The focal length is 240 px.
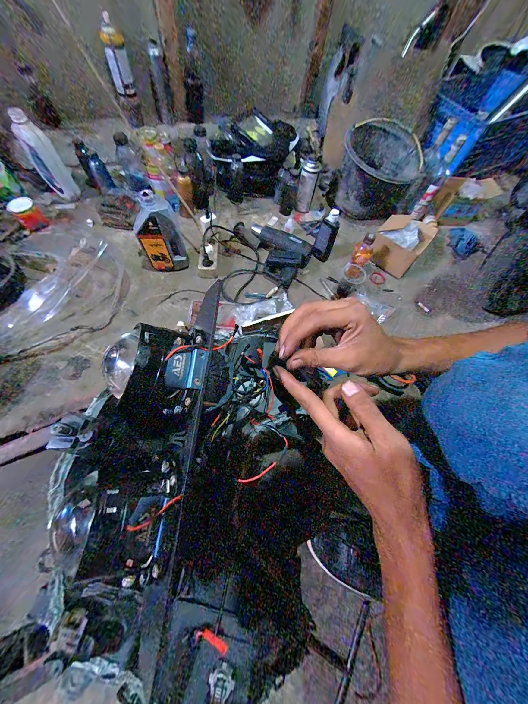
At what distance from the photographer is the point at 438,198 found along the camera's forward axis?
33.52 inches

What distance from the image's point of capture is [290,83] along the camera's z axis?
843mm

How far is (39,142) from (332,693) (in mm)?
1489

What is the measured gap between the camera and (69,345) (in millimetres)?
644

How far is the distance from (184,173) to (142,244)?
0.293 meters

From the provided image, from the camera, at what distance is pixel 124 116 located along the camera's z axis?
0.877 metres

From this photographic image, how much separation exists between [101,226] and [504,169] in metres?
1.749

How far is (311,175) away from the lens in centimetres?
77.9

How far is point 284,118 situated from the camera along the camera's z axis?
3.372 ft

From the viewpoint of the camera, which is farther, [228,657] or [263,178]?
[263,178]

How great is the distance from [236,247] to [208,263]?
0.503 feet

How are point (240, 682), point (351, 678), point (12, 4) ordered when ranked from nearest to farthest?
point (240, 682) → point (351, 678) → point (12, 4)

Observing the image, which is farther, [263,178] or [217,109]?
[217,109]

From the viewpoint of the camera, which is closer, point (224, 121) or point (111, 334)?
point (111, 334)

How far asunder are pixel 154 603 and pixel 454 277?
3.600 ft

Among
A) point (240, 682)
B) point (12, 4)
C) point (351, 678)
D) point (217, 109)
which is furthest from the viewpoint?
point (217, 109)

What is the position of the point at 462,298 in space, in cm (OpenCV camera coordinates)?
(66.5, -18.2, 79.7)

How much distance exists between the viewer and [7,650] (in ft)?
0.786

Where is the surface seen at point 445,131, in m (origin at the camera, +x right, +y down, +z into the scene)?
(0.599, -0.734, 0.770)

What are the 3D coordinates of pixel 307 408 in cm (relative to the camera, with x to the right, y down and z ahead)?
(4.3, 5.5, 24.0)

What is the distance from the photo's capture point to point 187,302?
71.0 cm

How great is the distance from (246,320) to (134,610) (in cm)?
59.3

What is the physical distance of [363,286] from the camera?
2.539 ft
